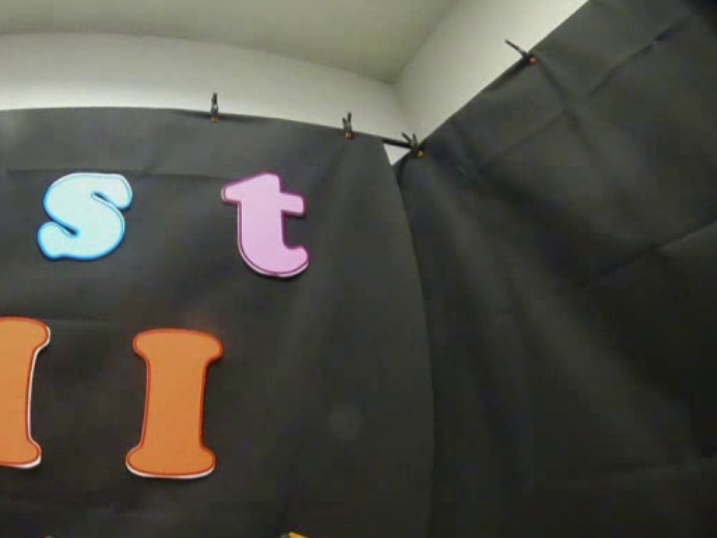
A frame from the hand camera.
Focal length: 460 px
<question>Depth reading at pixel (14, 308)? [cm]</question>
<answer>61.0</answer>
<question>Depth reading at pixel (235, 34)? [cm]</question>
<answer>208.5</answer>
<question>Depth reading at pixel (182, 365)? [cm]</question>
<answer>71.6</answer>
<question>Depth reading at pixel (30, 478)? [cm]</question>
<answer>49.9</answer>
<question>Depth reading at pixel (171, 355)? [cm]</question>
<answer>71.4</answer>
<question>Depth reading at pixel (464, 183)? [cm]</question>
<answer>112.4</answer>
